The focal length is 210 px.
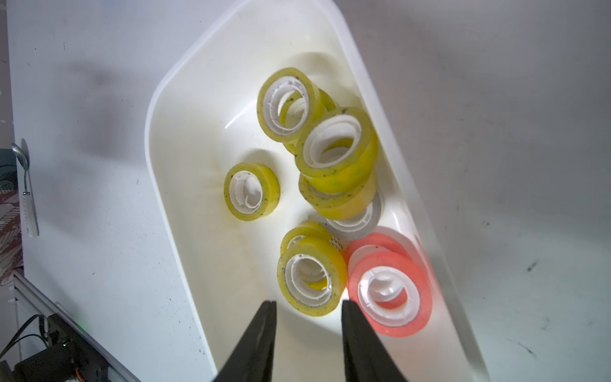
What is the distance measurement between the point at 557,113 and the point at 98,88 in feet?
1.590

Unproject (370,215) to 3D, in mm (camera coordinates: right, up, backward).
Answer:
(45, -17, -149)

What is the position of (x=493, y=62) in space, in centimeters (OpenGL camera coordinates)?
(11.3, 7.1, -12.9)

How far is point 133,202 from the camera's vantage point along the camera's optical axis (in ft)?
0.962

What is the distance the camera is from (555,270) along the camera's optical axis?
0.409ft

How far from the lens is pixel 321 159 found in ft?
0.456

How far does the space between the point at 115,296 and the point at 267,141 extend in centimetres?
35.8

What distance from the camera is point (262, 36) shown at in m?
0.140

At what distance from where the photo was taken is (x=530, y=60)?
0.122m

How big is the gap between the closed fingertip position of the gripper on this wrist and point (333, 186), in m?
0.061

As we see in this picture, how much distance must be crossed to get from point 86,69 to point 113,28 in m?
0.084

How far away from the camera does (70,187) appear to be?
36.5cm

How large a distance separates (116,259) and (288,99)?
363mm

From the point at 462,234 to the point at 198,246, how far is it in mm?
191

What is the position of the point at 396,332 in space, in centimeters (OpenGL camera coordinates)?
(6.3, -9.3, -14.9)

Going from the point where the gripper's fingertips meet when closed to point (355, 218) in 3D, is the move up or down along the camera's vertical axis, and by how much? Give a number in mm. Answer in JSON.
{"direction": "up", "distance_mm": 31}

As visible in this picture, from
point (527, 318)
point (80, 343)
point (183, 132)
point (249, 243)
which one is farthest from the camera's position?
point (80, 343)

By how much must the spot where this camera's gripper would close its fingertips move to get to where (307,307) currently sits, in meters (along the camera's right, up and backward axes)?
(0.001, -0.029, -0.057)

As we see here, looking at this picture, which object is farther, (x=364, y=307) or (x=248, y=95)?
(x=248, y=95)

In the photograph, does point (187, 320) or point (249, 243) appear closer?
point (249, 243)

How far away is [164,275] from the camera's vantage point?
279 mm

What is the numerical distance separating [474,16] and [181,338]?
0.409m

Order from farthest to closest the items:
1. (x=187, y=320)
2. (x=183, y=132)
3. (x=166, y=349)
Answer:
(x=166, y=349)
(x=187, y=320)
(x=183, y=132)

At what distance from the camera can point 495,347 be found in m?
0.140

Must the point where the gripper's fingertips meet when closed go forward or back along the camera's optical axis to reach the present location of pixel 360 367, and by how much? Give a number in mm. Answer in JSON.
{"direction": "back", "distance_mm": 30}

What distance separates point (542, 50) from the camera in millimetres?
120
